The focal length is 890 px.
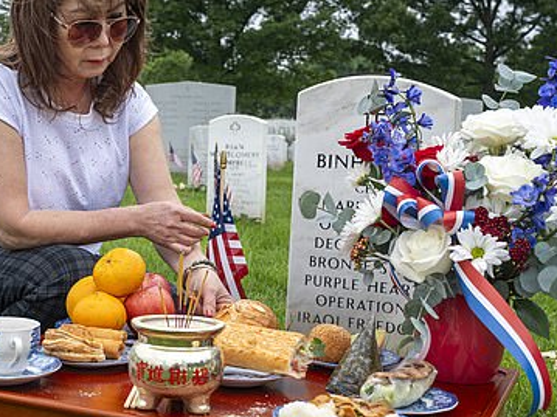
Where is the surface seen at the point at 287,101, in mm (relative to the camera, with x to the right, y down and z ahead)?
(305, -3701, 31220)

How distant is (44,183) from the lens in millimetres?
2790

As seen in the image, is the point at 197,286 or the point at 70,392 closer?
the point at 70,392

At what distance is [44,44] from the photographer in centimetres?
266

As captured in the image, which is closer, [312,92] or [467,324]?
[467,324]

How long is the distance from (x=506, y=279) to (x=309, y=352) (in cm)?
52

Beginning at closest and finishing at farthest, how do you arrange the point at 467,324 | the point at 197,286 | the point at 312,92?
the point at 467,324 → the point at 197,286 → the point at 312,92

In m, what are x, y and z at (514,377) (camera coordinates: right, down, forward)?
(0.62, 0.45, 2.43)

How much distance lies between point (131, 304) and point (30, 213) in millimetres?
473

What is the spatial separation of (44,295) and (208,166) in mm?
6696

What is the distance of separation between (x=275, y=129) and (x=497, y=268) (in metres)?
23.5

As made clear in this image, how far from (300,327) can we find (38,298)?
4.23 ft

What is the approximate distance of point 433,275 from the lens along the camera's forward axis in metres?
2.16

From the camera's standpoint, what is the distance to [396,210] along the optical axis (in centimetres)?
219

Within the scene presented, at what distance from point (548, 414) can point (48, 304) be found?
5.52ft

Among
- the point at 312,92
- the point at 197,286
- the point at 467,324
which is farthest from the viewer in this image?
the point at 312,92

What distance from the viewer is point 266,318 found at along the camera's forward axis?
2474 millimetres

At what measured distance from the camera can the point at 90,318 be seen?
231 cm

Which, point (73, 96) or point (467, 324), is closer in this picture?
point (467, 324)

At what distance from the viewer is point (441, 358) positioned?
2284 millimetres

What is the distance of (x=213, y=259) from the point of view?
9.87 feet

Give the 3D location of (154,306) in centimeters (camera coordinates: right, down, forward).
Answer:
(-34, 27, 242)

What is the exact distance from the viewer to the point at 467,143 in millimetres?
2405
